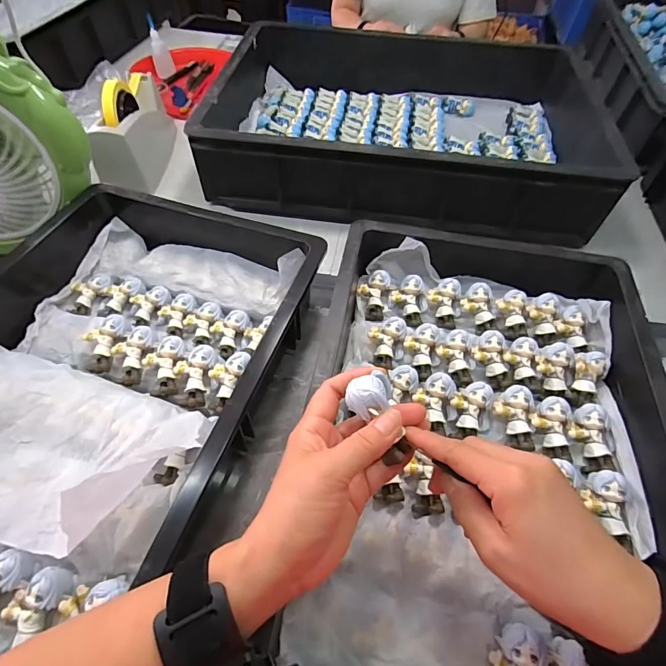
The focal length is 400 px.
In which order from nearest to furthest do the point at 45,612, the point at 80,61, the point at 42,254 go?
the point at 45,612 → the point at 42,254 → the point at 80,61

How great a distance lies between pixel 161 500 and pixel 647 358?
0.44 metres

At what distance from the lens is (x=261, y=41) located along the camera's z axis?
0.71m

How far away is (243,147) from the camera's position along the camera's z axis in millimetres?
518

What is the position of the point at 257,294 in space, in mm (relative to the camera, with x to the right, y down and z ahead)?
(-89, -45, 469)

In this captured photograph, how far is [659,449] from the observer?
34.5 cm

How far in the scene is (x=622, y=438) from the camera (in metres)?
0.36

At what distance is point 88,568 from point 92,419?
0.375ft

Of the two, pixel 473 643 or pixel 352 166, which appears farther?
pixel 352 166

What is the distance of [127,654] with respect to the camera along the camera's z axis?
0.630 ft

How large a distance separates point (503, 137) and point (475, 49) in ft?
0.60

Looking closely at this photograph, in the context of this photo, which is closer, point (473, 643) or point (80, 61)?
point (473, 643)

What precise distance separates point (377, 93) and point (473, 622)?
2.675ft

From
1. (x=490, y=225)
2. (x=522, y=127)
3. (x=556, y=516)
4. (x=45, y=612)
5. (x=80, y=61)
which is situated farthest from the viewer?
(x=80, y=61)

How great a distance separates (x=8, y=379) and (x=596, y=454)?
0.54 meters

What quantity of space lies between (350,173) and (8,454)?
474 millimetres

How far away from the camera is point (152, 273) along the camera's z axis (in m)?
0.48

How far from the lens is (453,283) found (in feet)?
1.52

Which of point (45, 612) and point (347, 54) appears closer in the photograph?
point (45, 612)

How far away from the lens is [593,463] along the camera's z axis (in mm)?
372

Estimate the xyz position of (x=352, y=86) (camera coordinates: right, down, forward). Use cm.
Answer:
(3.9, -48.8, 79.2)

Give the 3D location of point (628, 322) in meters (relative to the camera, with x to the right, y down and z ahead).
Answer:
(0.299, -0.011, 0.403)

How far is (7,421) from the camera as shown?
338 millimetres
